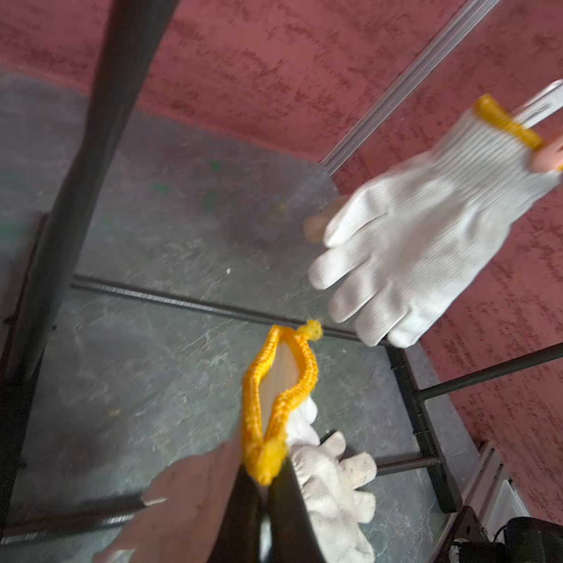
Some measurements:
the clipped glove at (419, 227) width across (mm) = 102
